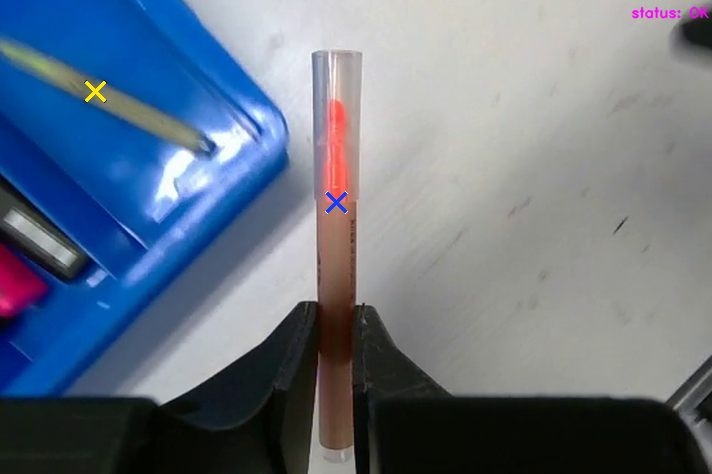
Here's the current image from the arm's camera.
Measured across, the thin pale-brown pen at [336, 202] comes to 1.0 cm.
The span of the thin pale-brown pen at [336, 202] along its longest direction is 11.2 cm.
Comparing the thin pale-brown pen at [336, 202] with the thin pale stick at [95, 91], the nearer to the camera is the thin pale-brown pen.
